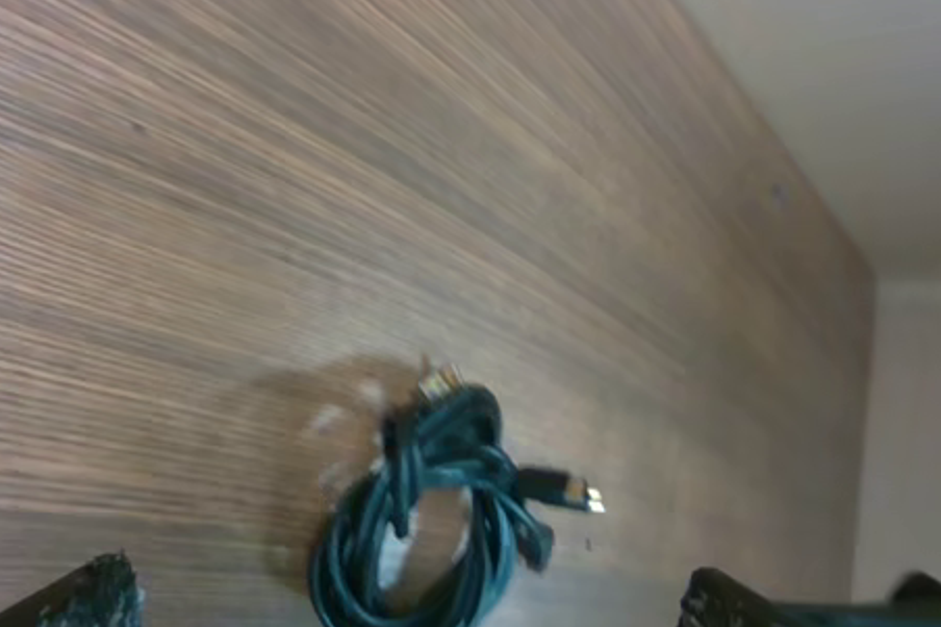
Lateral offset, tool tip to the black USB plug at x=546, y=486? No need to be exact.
62 mm right to line up with the black USB plug at x=546, y=486.
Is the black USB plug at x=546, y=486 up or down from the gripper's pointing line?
To aim directly at the black USB plug at x=546, y=486, the end effector must shift, in its own frame, down.
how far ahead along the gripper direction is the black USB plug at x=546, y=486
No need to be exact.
Approx. 196 mm.
